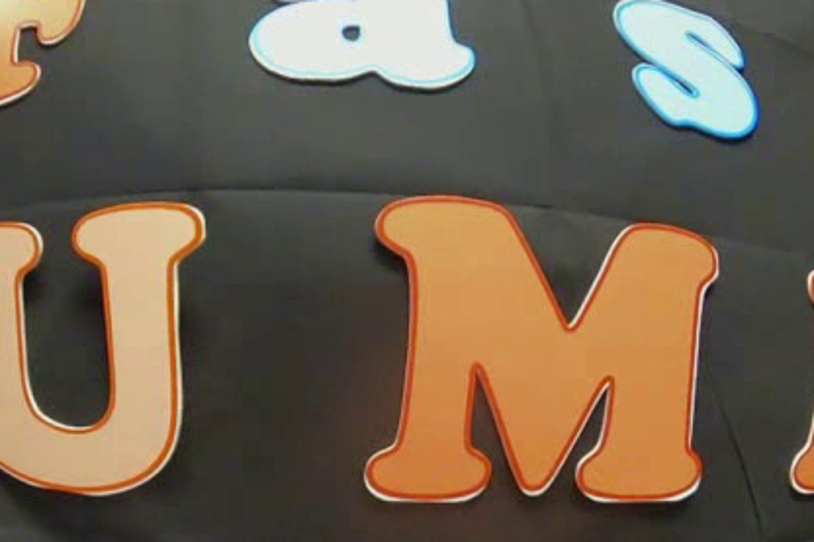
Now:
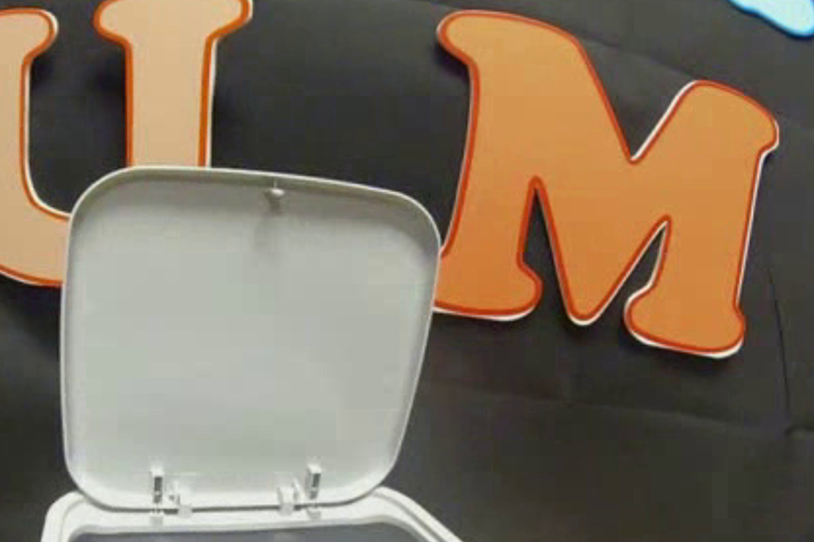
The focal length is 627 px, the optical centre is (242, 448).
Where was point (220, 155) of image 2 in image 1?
[189, 377]
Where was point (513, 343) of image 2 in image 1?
[471, 518]
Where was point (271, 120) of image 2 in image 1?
[232, 333]
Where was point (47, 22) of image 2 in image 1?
[33, 237]
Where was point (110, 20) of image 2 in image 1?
[85, 240]
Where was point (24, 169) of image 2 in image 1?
[25, 383]
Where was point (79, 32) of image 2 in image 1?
[60, 248]
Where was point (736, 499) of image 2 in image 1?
out of view
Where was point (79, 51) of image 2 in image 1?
[62, 267]
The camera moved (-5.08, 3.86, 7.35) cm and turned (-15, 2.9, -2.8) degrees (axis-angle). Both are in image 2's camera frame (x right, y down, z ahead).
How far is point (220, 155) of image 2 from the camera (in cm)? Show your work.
Same point in image 1: (189, 377)
Lens distortion: too large to triangulate
Depth ≈ 46.4 cm
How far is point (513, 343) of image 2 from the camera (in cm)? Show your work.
Same point in image 1: (471, 518)
Lens distortion: too large to triangulate
Depth ≈ 52.3 cm
